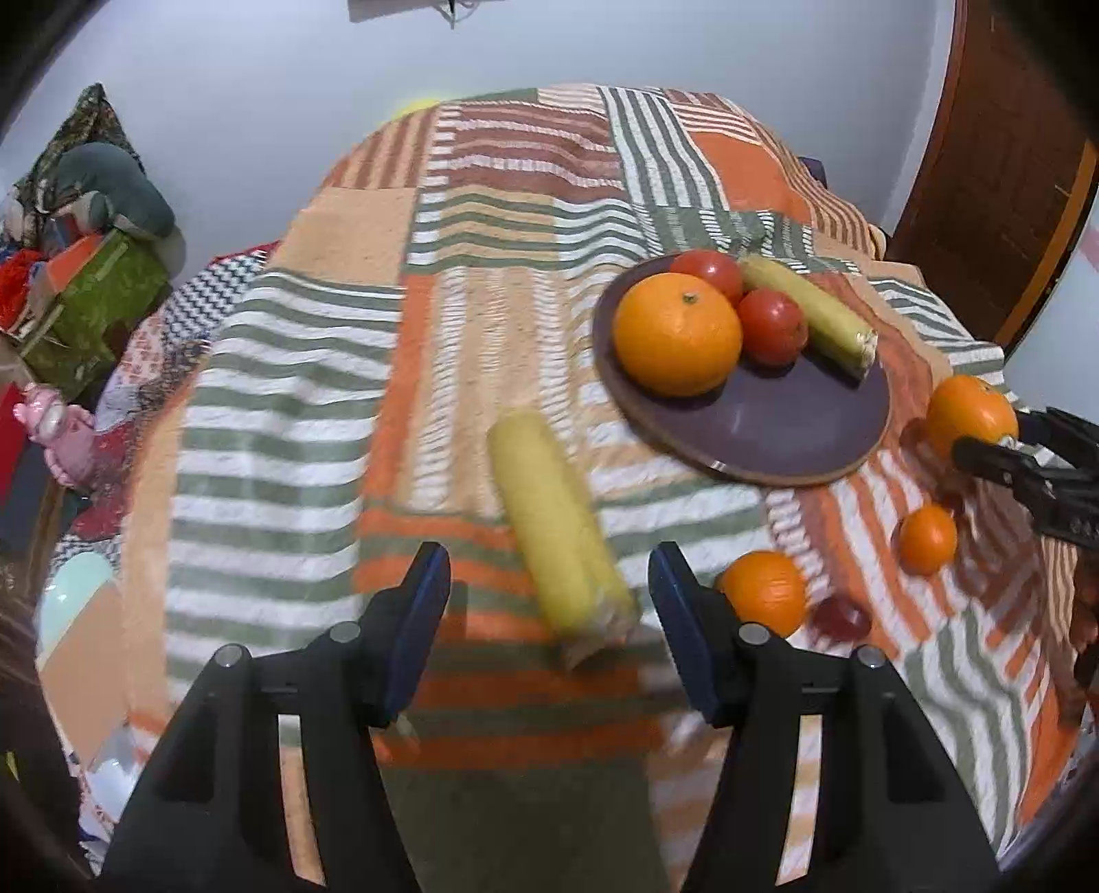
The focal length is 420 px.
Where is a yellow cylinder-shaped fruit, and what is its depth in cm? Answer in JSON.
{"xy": [582, 590], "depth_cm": 13.6}
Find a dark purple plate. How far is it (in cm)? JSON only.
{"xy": [799, 426], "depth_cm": 20.3}
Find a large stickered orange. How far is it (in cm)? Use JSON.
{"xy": [677, 330], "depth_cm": 18.5}
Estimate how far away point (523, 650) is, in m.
0.141
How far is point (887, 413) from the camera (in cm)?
18.8
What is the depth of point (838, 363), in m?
0.215
